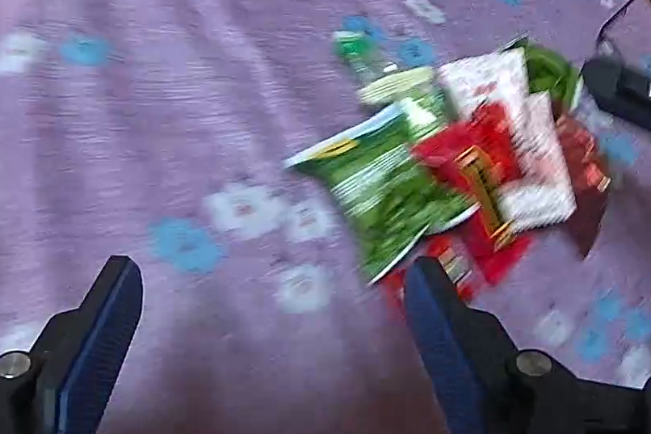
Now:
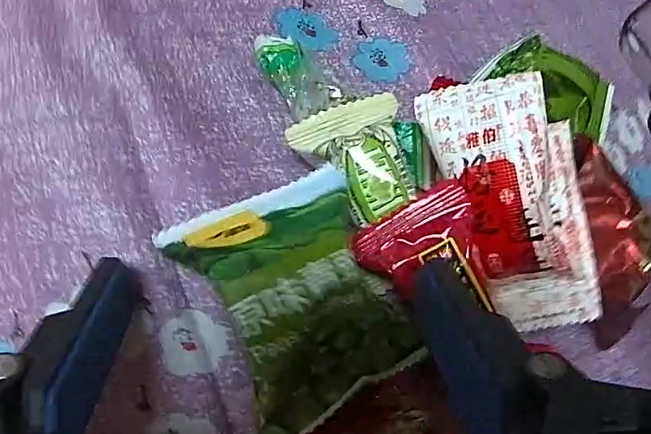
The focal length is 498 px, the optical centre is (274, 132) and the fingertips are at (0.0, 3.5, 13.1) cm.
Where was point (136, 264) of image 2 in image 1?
[270, 169]
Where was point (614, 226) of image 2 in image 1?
[582, 157]
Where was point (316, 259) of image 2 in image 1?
[390, 158]
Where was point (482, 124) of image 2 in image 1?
[486, 80]
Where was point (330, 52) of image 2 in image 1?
[381, 46]
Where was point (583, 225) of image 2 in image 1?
[560, 155]
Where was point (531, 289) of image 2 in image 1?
[525, 190]
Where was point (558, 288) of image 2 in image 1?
[543, 191]
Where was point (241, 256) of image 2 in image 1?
[339, 160]
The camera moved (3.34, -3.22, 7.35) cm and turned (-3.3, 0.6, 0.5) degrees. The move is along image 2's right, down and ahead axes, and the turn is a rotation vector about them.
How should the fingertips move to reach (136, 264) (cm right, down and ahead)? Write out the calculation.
Match in image 1: (270, 169)
Lens distortion: small
With the camera's turn undone = (270, 169) rotated by (3.3, -0.6, -0.5) degrees = (265, 140)
Disparity in x = 265 − 136 = 129 px
Pixels from centre = 265 − 274 = -9 px
Depth = (focal length × move right − pixels from centre × move ahead) ÷ disparity = (498 × 3.34 − (-9) × 7.35) ÷ 129 = (1663.32 − (-66.15)) ÷ 129 = 1729.47 ÷ 129 = 13.4 cm
Right of the camera ≈ -3.9 cm
Down from the camera ≈ 3.7 cm
Offset = (right, down, depth) − fingertips = (-3.9, 3.7, 13.4) − (0.0, 3.5, 13.1) = (-3.9, 0.2, 0.3) cm
Is that point where the fingertips would close? maybe
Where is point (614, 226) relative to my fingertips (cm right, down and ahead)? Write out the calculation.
Match in image 1: (582, 157)
Lens distortion: too large to triangulate
Estimated depth ≈ 13.3 cm
Right of the camera ≈ 11.1 cm
Down from the camera ≈ 3.1 cm
Offset = (right, down, depth) − fingertips = (11.1, 3.1, 13.3) − (0.0, 3.5, 13.1) = (11.1, -0.4, 0.2) cm
Is that point where the fingertips would close? no
